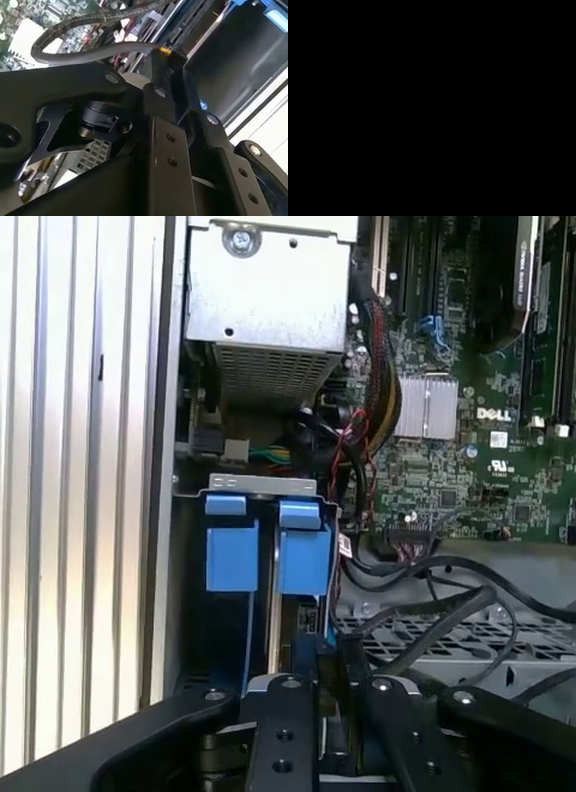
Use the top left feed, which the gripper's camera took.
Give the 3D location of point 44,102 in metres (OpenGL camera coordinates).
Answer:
(-0.027, 0.001, -0.088)

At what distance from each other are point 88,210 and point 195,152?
2.13 inches

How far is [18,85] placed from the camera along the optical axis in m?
0.09

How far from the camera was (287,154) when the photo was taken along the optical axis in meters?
0.40

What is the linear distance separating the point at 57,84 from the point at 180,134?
0.04 m

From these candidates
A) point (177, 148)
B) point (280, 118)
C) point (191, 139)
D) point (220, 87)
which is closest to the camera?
point (177, 148)

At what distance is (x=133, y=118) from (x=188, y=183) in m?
0.04

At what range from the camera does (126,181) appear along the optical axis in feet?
0.28

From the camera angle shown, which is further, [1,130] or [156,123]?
[156,123]

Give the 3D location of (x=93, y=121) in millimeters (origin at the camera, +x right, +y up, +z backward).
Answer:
(-17, -5, -109)

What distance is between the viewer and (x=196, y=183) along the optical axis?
0.311ft

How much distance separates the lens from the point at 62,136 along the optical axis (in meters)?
0.11

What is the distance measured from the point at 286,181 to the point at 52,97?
8.3 centimetres

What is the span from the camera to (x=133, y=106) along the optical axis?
113 mm

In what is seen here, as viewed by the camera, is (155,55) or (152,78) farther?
(155,55)

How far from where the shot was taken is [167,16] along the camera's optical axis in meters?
0.19

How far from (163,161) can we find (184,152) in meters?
0.01

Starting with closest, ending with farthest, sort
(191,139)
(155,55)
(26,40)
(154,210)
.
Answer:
(154,210), (191,139), (155,55), (26,40)

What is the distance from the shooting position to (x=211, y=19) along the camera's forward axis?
0.591 feet

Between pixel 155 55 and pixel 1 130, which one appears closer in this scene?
pixel 1 130

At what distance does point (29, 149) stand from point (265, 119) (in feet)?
1.16

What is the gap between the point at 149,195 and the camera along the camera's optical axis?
0.240ft

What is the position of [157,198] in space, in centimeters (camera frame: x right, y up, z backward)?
(0.3, -2.0, -7.3)
